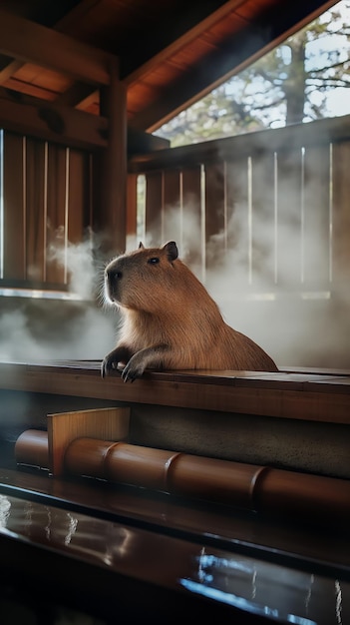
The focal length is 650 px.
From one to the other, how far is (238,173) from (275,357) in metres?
1.53

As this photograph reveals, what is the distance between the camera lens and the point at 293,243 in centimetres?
497

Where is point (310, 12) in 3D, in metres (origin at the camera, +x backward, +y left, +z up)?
(-5.00, -1.05, 2.32)

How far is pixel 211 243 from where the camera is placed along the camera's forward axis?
5.41m

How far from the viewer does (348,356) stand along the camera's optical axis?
4.71m

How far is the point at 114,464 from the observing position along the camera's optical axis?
7.47ft

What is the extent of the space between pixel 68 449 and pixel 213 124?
6.27 m

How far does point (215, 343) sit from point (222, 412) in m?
0.45

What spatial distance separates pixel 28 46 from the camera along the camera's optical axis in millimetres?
4633

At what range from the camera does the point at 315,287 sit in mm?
4844

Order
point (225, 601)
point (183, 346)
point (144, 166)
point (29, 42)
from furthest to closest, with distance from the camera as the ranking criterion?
point (144, 166) > point (29, 42) > point (183, 346) > point (225, 601)

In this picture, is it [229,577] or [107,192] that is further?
[107,192]

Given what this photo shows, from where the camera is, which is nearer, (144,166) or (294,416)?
(294,416)

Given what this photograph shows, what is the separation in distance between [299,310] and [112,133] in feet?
7.03

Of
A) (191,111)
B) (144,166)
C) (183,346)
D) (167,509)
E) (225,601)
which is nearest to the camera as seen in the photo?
(225,601)

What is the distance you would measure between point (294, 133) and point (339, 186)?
0.54m

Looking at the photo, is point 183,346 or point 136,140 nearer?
point 183,346

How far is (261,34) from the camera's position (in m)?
5.25

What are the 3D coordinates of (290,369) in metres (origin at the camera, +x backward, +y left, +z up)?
(-3.05, -0.55, -0.27)

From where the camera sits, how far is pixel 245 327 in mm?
5191

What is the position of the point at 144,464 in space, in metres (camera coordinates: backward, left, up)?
(-2.20, 0.11, -0.52)

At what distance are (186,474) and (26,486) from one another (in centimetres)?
58

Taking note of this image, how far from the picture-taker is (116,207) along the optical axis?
541cm
